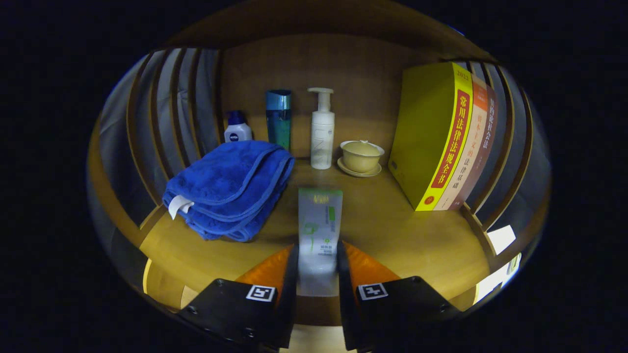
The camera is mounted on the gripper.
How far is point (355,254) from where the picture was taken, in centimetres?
That's 10.9 cm.
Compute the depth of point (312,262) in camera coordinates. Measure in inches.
4.5 in, roughly.
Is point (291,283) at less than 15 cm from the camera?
yes
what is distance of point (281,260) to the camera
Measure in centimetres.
It's roughly 10.2 cm from the lens.
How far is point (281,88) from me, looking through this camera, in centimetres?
Depth: 35.5 cm.
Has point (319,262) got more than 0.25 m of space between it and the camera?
no
